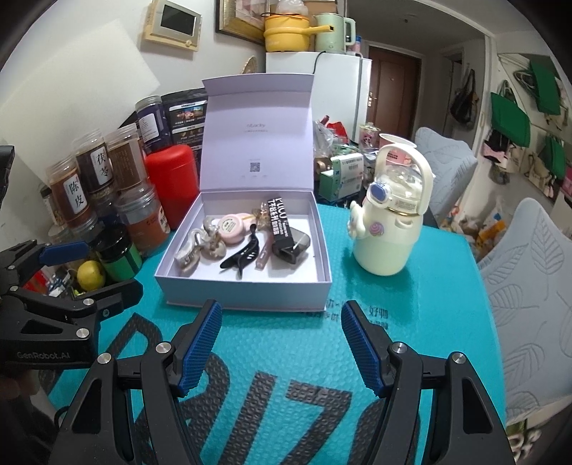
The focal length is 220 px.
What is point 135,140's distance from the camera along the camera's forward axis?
0.263 meters

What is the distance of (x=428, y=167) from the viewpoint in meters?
0.204

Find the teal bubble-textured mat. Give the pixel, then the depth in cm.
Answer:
(411, 322), 25.5 cm

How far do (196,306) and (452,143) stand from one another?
2.917ft

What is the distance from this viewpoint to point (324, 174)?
18.33 inches

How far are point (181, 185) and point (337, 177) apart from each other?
0.319m

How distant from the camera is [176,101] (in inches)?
14.15

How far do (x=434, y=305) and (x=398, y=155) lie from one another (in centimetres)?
29.7

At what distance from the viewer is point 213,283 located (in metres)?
0.243

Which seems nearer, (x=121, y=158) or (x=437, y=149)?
(x=121, y=158)

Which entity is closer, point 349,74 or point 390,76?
point 349,74

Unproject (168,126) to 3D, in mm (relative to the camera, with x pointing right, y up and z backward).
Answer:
(-241, 249, -374)

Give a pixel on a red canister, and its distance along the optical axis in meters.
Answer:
(172, 182), 0.346 meters

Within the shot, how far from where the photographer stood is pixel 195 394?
7.33 inches

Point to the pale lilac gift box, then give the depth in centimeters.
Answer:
(247, 290), 25.0 centimeters

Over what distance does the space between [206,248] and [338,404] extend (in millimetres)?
286

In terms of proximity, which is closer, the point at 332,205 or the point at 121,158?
the point at 121,158

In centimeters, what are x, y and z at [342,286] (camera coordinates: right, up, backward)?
(8.8, -6.2, -30.8)

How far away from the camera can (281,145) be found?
39.3cm

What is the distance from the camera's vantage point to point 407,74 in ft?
7.663
